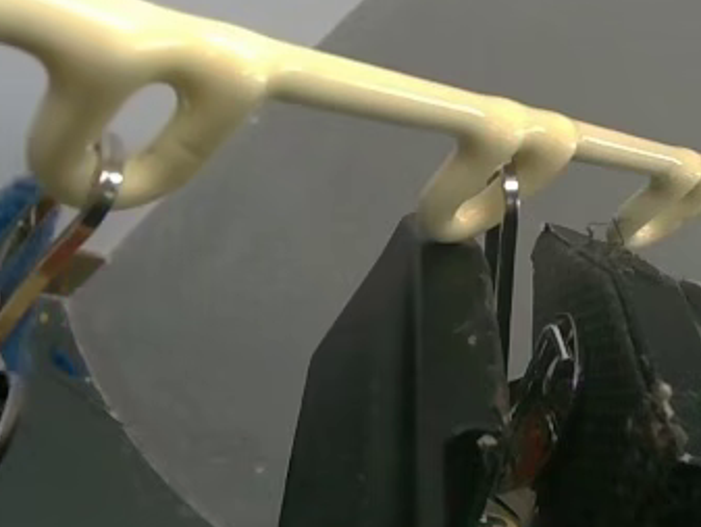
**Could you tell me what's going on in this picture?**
This is a close-up of a glossy bar with rounded loops running across the top of the view, with shiny metal pieces hanging through some of the loops. Two chunky gripper fingers reach up towards the bar from below. Something blue is partly visible at the left edge, and the background is plain.

**Can you tell how far the small metal clip near (552, 363) is from the camera?**
8.0 centimetres

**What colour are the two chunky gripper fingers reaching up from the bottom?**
The gripper fingers are black.

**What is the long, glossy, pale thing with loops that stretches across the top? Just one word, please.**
Rail

